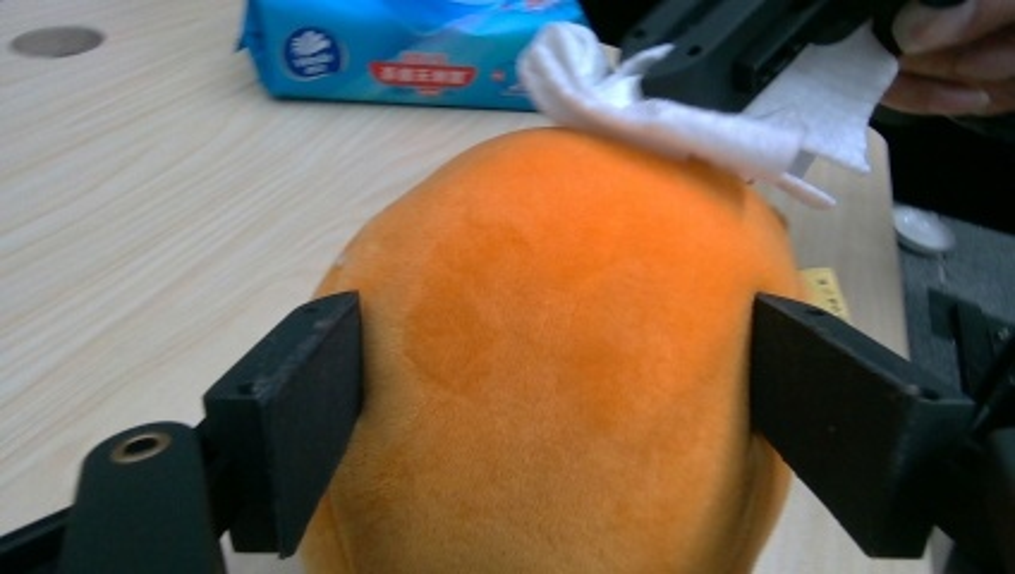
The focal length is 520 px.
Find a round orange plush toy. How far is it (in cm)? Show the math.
Pixel: (558, 273)
Edge pixels: (364, 345), (746, 370)
Apparent span = √((746 − 364)² + (370 − 345)²) = 383 px
Actual span ≈ 6.5 cm
Depth = focal length × actual span / apparent span = 520 × 6.5 / 383 = 8.8 cm
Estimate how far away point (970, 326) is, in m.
1.106
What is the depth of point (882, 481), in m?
0.064
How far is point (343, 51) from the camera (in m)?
0.286
